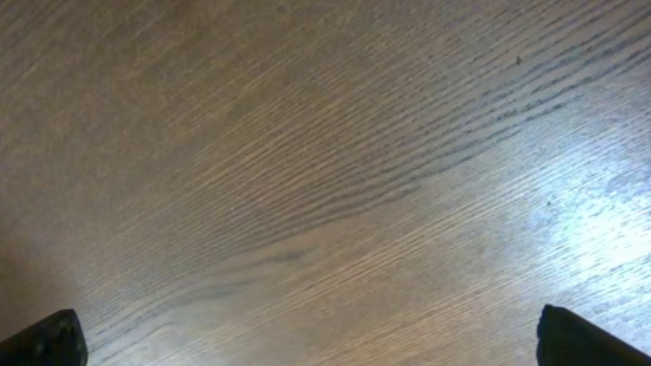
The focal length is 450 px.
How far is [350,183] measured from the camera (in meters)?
0.248

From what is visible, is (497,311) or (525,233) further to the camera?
(497,311)

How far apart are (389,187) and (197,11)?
0.442ft

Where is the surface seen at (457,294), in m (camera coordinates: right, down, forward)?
(0.077, 0.066, 0.273)

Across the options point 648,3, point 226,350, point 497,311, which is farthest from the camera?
point 226,350

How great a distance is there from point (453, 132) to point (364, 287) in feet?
0.346

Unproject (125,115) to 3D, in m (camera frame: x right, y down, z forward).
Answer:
(-0.109, -0.037, 0.238)

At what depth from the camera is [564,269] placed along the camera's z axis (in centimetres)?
26.4

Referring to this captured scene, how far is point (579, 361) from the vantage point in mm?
77

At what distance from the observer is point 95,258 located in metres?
0.273

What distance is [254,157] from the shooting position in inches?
9.62

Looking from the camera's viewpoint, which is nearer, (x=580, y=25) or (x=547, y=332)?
(x=547, y=332)

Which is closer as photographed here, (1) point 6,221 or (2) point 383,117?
(2) point 383,117

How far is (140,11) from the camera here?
0.714ft

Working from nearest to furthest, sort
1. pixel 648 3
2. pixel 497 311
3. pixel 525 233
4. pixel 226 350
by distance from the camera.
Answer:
1. pixel 648 3
2. pixel 525 233
3. pixel 497 311
4. pixel 226 350

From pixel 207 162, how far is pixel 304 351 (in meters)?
0.139

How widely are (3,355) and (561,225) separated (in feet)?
0.843

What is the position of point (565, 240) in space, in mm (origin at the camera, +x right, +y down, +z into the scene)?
(132, 32, 257)

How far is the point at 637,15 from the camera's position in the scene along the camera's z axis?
0.212m

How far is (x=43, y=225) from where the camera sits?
26.6cm

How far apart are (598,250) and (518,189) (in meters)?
0.061

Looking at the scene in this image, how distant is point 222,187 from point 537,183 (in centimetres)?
17.1

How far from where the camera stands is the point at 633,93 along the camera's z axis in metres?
0.225
